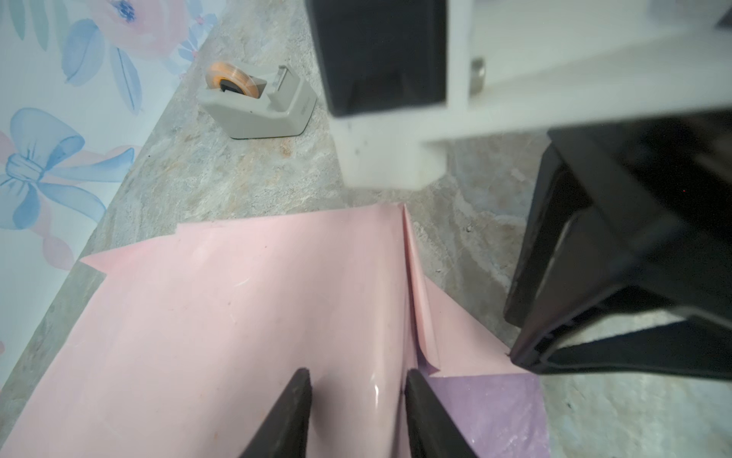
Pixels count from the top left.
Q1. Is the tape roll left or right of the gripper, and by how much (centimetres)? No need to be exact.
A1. 13 left

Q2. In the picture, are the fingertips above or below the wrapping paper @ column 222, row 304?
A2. below

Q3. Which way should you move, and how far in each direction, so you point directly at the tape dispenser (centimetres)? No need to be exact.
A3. 10 left / 8 up

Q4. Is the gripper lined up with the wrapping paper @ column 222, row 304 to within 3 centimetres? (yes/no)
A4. no

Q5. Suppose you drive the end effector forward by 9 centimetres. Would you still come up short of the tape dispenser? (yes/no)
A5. yes

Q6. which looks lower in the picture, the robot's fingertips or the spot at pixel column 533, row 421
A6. the spot at pixel column 533, row 421

